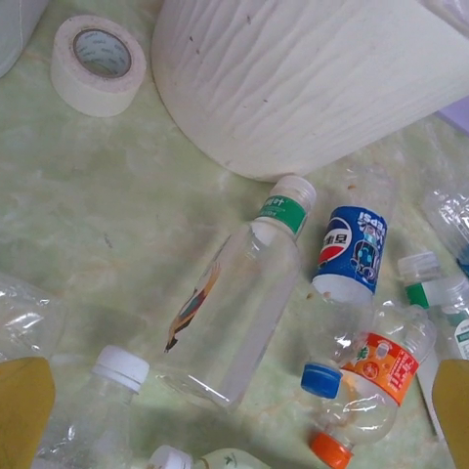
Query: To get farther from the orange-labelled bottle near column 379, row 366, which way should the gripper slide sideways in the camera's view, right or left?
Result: left
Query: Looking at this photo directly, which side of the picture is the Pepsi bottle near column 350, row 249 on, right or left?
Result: right
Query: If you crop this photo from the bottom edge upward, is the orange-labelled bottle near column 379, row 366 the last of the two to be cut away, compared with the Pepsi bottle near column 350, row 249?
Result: no
